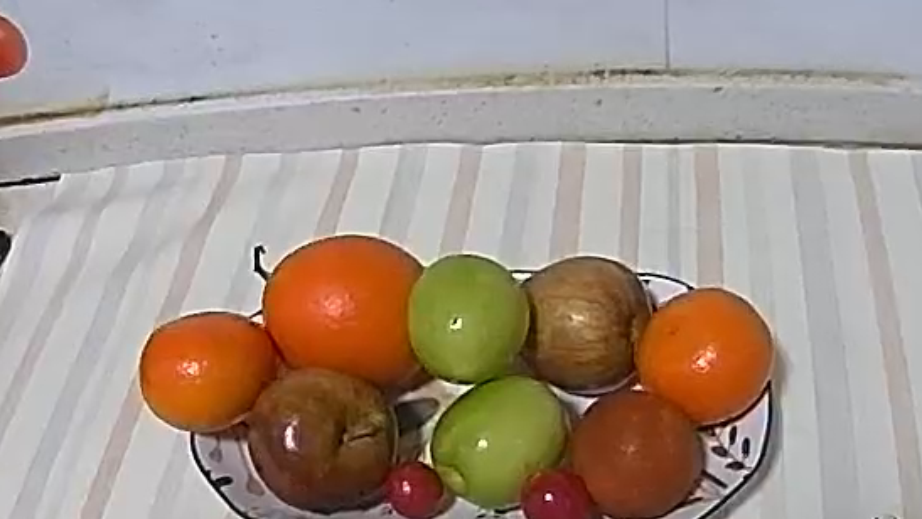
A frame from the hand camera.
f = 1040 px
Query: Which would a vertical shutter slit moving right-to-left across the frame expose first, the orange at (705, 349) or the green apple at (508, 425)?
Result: the orange
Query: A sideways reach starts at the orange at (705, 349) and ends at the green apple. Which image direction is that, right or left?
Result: left
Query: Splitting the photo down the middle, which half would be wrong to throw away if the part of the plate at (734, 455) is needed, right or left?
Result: right
